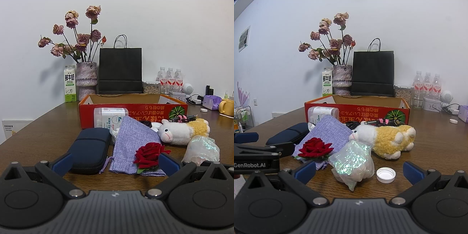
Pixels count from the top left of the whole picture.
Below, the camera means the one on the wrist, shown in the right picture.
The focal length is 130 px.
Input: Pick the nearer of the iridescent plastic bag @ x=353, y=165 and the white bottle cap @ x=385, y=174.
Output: iridescent plastic bag
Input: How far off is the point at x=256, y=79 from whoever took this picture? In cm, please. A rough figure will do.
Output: 133
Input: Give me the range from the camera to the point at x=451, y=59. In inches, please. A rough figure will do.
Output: 25
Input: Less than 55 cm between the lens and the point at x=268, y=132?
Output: Yes
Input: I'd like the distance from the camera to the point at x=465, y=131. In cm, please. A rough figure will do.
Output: 37
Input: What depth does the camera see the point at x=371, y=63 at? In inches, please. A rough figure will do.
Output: 30
